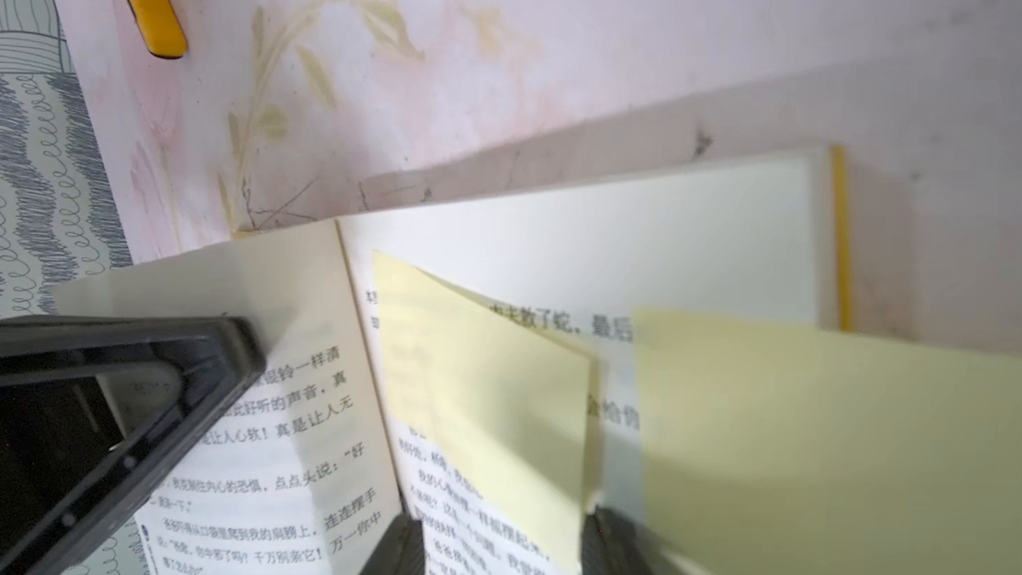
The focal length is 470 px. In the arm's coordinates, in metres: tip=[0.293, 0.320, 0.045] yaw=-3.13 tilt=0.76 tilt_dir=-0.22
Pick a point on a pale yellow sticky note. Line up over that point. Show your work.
Pale yellow sticky note: at (487, 386)
Where the gripper would land: (553, 488)
Gap right in the picture: about -0.020 m
Gap up in the picture: about 0.017 m
Picture right, in the arm's axes = (cos(yaw), sin(yaw)) = (cos(-3.13), sin(-3.13)) = (-1.000, -0.012)
Picture up, in the arm's axes = (-sin(yaw), cos(yaw)) = (0.012, -1.000)
Move = gap right * picture right + gap up * picture up = -0.020 * (-1.000, -0.012) + 0.017 * (0.012, -1.000) = (0.020, -0.017) m
New position = tip + move = (0.293, 0.320) + (0.020, -0.017) = (0.313, 0.303) m
Length of the move = sqrt(0.020^2 + (-0.017)^2) = 0.026 m
Lined up before the move (within 0.02 m)? 0.026 >= 0.02, so no
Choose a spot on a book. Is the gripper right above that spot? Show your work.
Book: at (262, 524)
Where the gripper would land: (553, 488)
Gap right in the picture: about -0.078 m
Gap up in the picture: about -0.035 m
Picture right, in the arm's axes = (cos(yaw), sin(yaw)) = (cos(-3.13), sin(-3.13)) = (-1.000, -0.012)
Picture up, in the arm's axes = (-sin(yaw), cos(yaw)) = (0.012, -1.000)
Move = gap right * picture right + gap up * picture up = -0.078 * (-1.000, -0.012) + (-0.035) * (0.012, -1.000) = (0.078, 0.036) m
New position = tip + move = (0.293, 0.320) + (0.078, 0.036) = (0.371, 0.356) m
Length of the move = sqrt(0.078^2 + 0.036^2) = 0.086 m
Lined up (within 0.02 m)? 0.086 >= 0.02, so no
